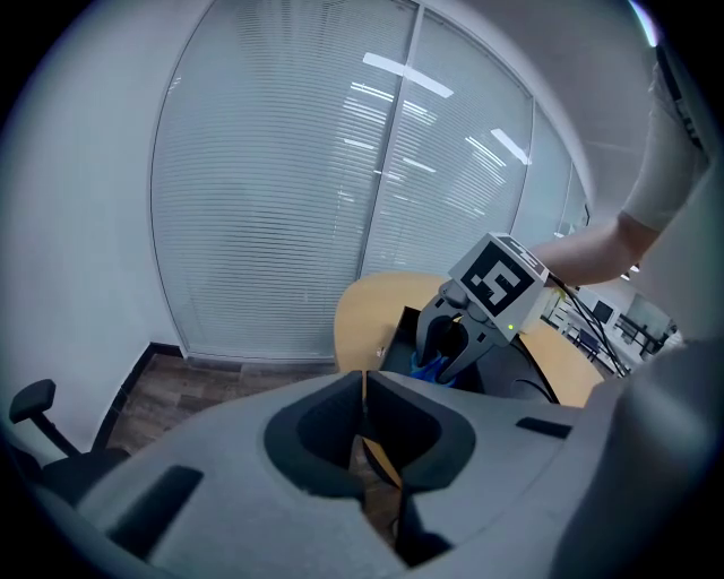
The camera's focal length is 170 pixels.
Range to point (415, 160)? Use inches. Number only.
27.0
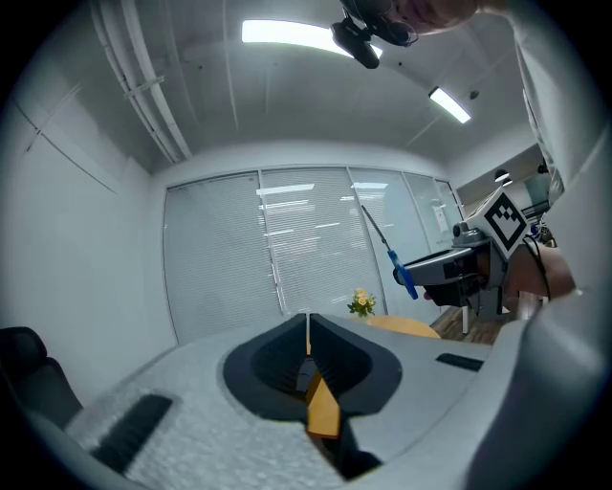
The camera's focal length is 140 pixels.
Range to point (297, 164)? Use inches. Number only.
59.9
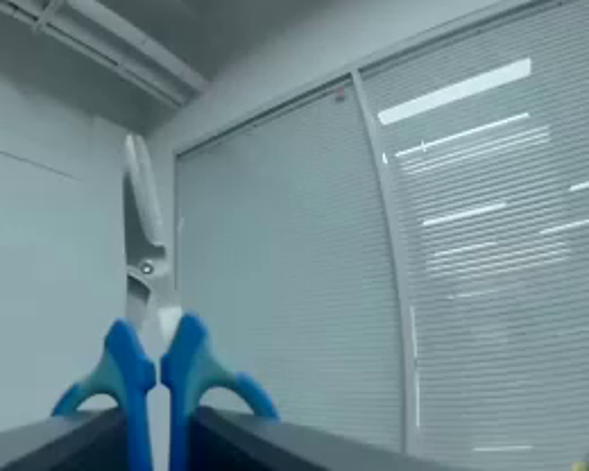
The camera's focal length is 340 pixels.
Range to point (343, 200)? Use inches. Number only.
56.9
